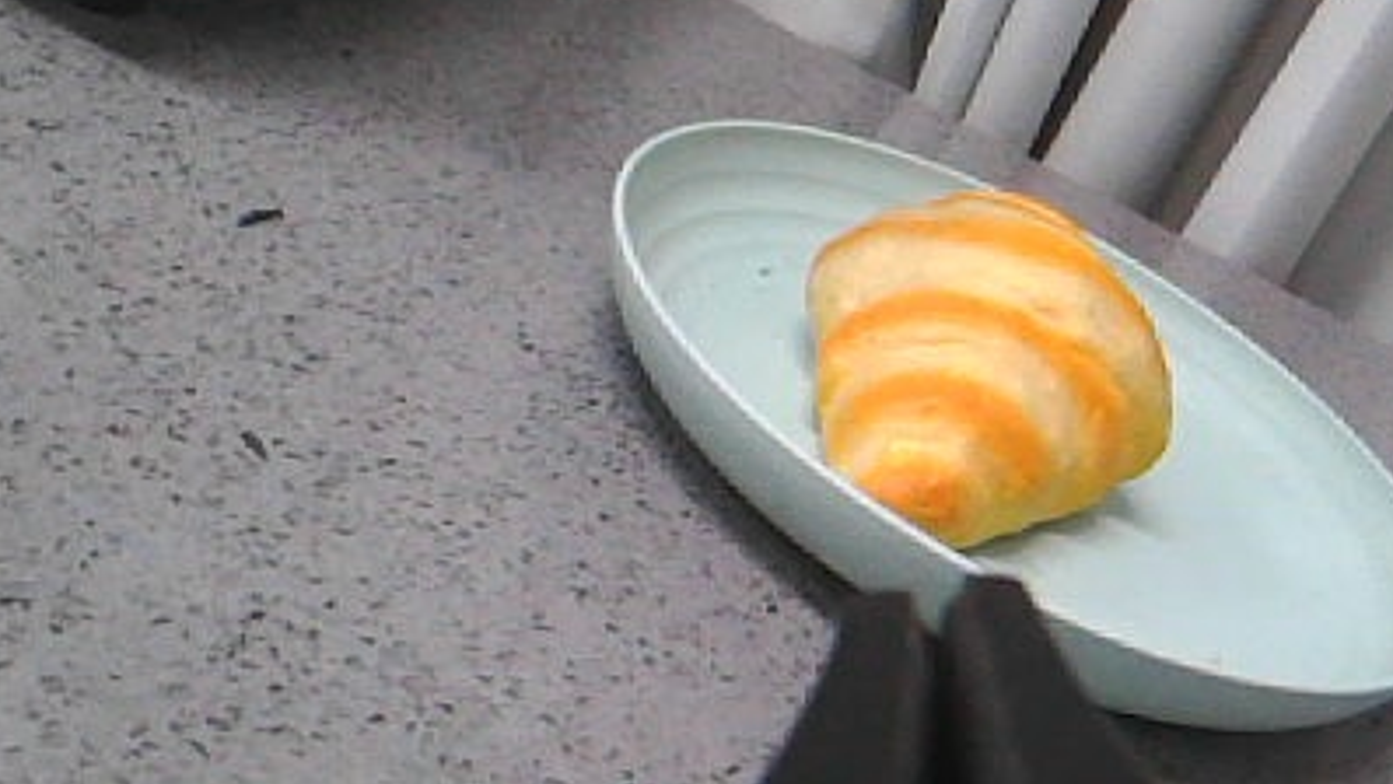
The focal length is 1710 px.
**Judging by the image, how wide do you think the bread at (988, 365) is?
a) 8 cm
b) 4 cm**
a

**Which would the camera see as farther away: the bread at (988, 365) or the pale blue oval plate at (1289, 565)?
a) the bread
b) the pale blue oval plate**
b

